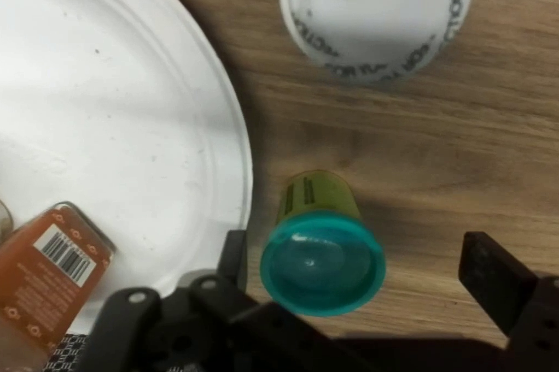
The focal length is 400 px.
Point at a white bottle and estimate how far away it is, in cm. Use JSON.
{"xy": [376, 33], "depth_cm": 9.2}
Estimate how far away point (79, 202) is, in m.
0.21
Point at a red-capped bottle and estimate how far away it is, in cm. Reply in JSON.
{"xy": [32, 275], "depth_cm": 17.7}
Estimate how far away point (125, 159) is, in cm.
20.2
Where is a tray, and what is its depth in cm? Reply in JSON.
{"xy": [146, 94], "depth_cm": 18.4}
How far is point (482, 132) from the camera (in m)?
0.19
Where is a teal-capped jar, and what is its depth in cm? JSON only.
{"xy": [318, 245], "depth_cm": 16.2}
